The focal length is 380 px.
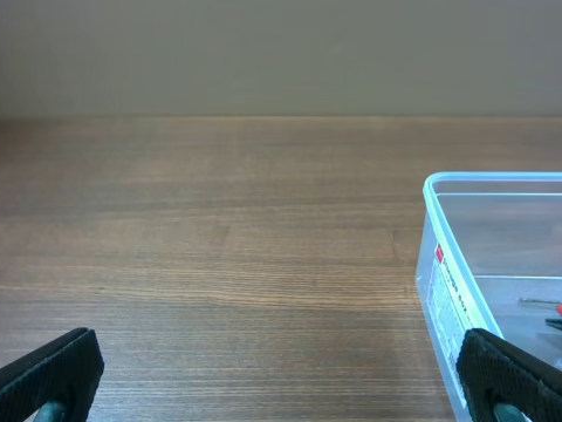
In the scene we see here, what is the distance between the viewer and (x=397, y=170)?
1.536ft

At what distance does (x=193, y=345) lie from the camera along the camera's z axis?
0.916 ft

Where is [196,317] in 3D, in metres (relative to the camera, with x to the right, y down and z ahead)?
(-0.067, 0.083, 0.299)

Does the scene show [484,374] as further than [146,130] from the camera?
No

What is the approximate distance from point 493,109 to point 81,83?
0.658m

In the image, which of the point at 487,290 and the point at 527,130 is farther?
the point at 527,130

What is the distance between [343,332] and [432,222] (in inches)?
4.21

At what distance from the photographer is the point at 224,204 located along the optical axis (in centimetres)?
42.1

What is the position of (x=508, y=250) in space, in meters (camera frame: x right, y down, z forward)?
(0.185, 0.032, 0.305)

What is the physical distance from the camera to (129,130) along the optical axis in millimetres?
587

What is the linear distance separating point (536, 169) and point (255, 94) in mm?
405

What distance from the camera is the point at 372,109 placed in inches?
23.88

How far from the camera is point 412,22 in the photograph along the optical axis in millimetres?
527

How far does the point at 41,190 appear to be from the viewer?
457 millimetres

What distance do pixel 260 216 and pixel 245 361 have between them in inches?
6.66

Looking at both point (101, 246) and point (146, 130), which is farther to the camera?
point (146, 130)

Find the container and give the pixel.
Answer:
[458,235]

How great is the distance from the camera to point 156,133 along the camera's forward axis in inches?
22.69
